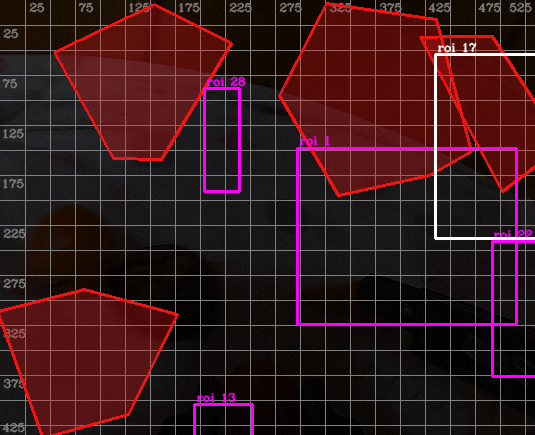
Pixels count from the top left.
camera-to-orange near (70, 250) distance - 118mm
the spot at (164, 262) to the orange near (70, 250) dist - 38mm
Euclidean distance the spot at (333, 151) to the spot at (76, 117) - 228mm
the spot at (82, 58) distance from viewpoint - 282mm
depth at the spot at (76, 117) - 253mm
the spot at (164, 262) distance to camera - 136mm
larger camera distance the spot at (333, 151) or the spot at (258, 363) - the spot at (333, 151)
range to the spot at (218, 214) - 210mm
